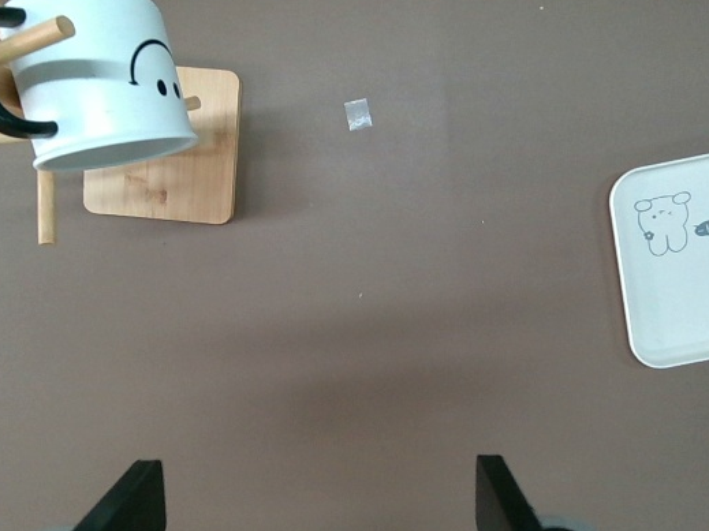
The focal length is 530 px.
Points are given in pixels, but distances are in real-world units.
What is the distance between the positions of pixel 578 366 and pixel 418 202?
0.253 m

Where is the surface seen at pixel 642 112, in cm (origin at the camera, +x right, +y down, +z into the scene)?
(30.1, -16.0, 54.8)

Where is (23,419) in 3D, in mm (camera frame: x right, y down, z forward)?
(-381, 178, 604)

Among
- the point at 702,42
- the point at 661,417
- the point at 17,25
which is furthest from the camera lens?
the point at 661,417

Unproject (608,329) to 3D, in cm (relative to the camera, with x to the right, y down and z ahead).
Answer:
(27.7, 7.0, 57.4)

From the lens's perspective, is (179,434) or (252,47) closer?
(252,47)

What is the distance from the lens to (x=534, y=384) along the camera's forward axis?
0.582m

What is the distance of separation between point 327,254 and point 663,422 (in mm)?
418

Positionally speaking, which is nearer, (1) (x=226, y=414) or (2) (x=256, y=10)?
(2) (x=256, y=10)

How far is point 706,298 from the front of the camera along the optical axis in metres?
0.565

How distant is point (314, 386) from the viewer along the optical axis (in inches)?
23.23

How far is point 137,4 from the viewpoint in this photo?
295mm

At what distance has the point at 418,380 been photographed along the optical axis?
586 mm

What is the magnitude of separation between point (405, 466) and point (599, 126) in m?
0.426

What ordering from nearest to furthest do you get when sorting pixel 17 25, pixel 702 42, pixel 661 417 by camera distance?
pixel 17 25, pixel 702 42, pixel 661 417

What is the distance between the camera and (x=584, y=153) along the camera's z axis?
0.554m

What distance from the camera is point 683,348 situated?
57.0 centimetres

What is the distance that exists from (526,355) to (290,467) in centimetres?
29.4

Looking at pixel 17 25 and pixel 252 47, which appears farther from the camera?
pixel 252 47

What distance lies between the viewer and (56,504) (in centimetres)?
61.5

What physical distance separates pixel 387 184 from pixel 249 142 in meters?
0.153

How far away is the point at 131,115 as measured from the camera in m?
0.287
